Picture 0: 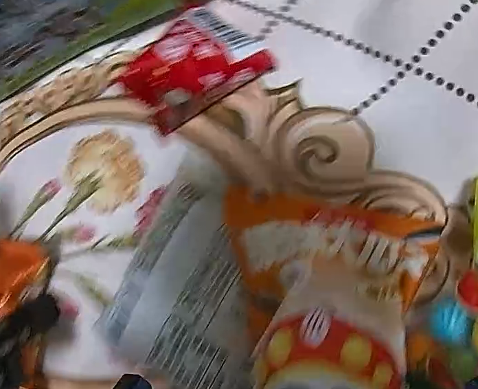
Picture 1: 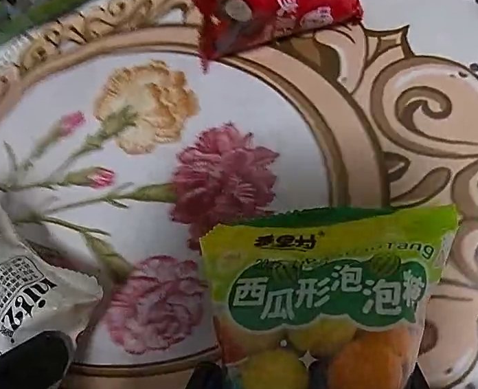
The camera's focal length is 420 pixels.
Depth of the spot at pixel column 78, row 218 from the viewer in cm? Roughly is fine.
16

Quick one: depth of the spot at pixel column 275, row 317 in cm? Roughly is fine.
10

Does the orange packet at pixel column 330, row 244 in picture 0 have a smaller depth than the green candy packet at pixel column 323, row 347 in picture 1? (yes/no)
No.

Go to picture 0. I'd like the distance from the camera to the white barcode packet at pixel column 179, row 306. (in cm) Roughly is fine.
16

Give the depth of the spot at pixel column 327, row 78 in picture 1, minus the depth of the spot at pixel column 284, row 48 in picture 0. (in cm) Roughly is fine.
-2

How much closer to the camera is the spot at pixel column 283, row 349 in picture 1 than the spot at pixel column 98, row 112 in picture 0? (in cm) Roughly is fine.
10

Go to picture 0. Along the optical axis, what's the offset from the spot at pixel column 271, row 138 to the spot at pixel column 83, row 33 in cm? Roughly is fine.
3

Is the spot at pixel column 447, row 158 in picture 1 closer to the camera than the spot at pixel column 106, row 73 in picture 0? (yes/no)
Yes.

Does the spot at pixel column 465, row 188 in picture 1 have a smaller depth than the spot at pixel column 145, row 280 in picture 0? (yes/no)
Yes.

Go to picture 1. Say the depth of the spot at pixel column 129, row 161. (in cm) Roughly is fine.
16

